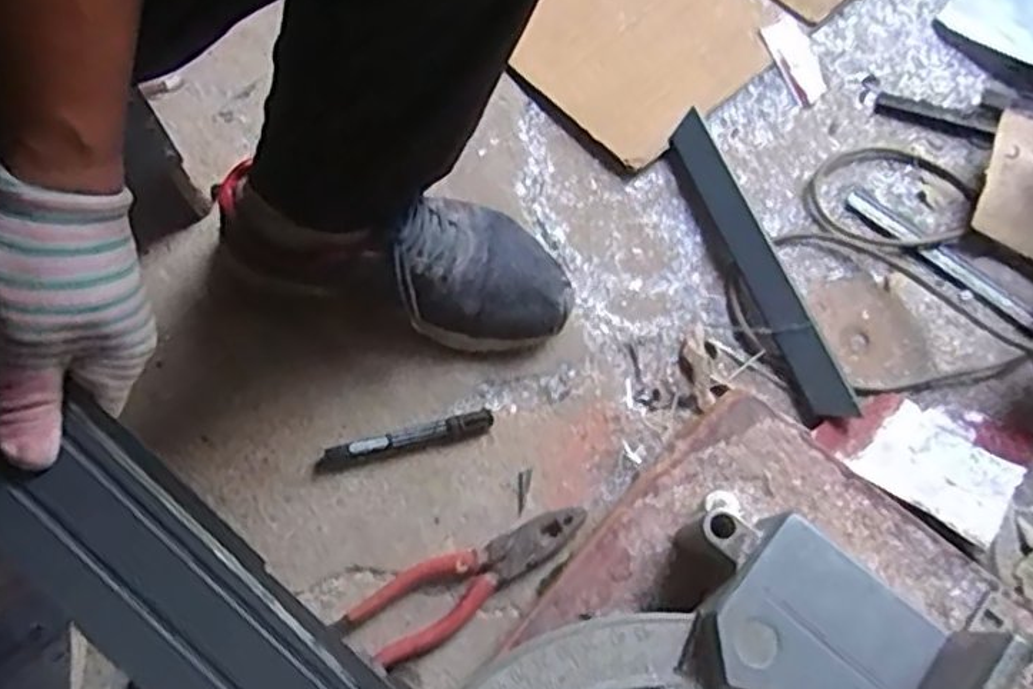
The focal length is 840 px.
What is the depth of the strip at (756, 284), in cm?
67.2
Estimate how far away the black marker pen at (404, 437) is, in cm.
62.9
